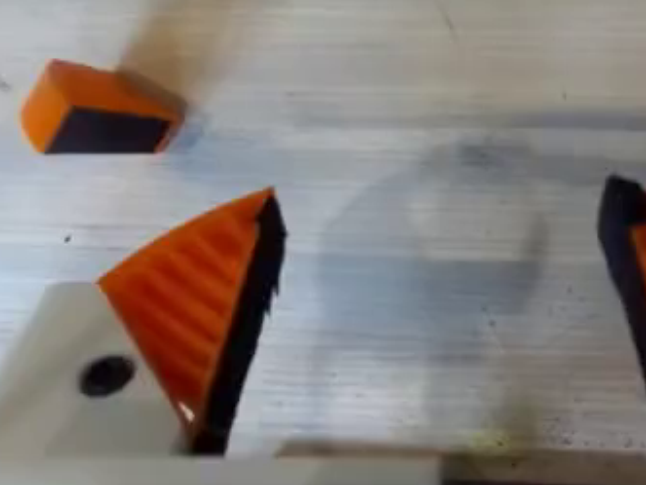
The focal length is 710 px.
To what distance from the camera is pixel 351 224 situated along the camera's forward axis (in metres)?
0.32

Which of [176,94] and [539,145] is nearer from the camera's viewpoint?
[539,145]

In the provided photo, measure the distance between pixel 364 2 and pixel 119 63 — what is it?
115mm

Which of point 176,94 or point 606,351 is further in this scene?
point 176,94

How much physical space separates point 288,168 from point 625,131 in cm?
14.9

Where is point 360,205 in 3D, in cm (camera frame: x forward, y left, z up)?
(31.7, -1.7, 1.7)

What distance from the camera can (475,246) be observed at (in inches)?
12.13

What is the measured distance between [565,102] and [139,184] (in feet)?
0.64

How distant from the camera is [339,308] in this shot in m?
0.32

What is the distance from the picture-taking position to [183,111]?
0.33 meters

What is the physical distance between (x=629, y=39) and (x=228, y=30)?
0.18 m

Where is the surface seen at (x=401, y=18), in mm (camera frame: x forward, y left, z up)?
(309, -35, 99)

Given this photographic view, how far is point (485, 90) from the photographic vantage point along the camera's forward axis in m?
0.30

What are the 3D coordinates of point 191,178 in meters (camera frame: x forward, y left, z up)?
(0.332, 0.058, 0.029)

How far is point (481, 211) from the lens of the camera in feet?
1.01

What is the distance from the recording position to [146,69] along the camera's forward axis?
1.094ft

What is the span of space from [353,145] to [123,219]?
110 millimetres

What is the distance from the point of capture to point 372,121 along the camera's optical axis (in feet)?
1.03

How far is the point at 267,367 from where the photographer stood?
1.086 feet

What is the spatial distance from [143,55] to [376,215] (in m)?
0.13
